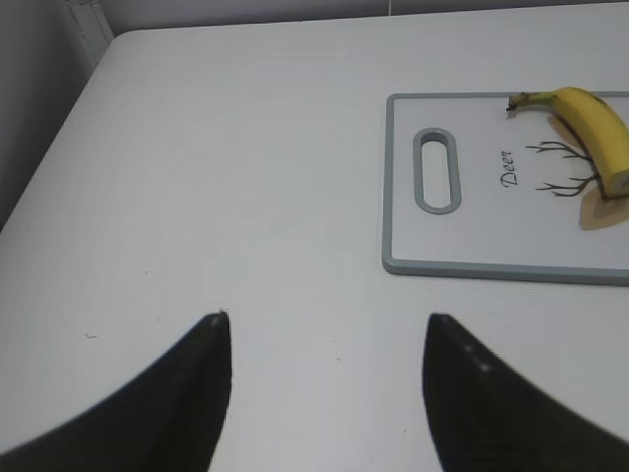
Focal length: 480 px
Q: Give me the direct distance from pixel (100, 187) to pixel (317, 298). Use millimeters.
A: 266 mm
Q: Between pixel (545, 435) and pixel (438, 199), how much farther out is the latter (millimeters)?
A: 371 mm
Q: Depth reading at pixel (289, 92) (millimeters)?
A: 566 mm
